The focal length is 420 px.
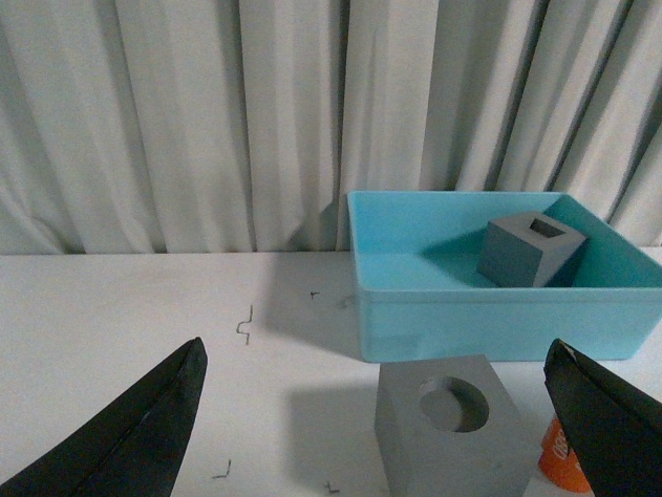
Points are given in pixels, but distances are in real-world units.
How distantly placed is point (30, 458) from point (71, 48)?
418mm

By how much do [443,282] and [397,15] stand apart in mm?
331

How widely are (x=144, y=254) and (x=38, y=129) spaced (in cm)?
21.1

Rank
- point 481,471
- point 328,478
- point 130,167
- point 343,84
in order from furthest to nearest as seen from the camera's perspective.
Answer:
point 130,167
point 343,84
point 328,478
point 481,471

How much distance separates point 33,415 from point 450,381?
379 mm

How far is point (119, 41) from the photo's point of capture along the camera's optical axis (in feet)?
1.570

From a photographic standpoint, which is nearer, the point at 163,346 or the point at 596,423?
the point at 596,423

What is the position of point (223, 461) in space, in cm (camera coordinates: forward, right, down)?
(34.4, -8.9, 17.8)

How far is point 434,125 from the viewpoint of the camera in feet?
1.815

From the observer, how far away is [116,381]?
0.419m

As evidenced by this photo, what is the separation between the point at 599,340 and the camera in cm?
42.7

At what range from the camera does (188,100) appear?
0.502 m

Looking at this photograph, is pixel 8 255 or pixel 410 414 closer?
pixel 410 414

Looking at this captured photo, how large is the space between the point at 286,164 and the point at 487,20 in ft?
0.961

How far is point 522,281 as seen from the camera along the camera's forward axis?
51.3 centimetres

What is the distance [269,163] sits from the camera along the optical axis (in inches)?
21.64

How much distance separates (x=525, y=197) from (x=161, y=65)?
0.503 metres

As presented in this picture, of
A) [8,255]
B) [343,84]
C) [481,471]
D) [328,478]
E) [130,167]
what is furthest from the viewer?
[8,255]

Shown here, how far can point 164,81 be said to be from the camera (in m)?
0.487

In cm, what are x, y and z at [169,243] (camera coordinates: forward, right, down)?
(62.1, -24.0, -0.7)

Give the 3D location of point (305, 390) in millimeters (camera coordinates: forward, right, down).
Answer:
(411, -25, 140)

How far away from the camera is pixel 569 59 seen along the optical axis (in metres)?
0.501

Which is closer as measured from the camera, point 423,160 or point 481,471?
point 481,471
